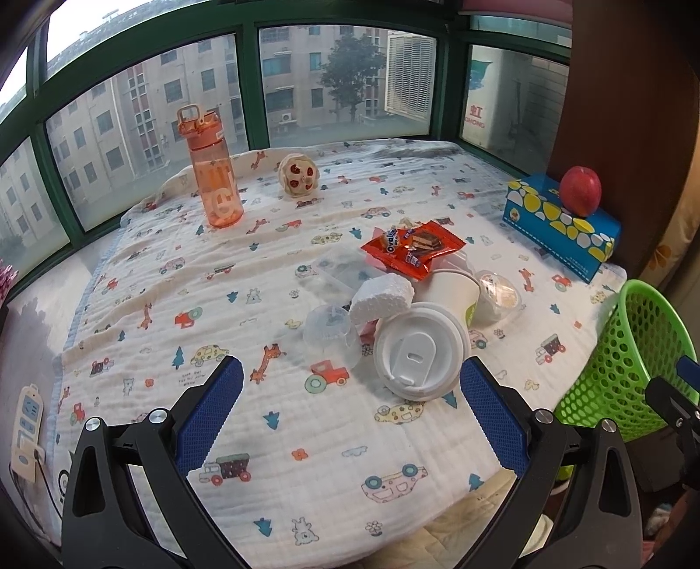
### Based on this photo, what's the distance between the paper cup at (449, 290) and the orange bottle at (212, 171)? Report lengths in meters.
0.412 m

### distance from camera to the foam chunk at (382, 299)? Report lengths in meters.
0.237 m

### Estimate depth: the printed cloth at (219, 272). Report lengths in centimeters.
37.7 cm

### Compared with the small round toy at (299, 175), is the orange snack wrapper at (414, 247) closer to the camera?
Yes

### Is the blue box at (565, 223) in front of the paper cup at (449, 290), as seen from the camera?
No

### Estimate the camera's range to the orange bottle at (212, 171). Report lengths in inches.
15.3 in

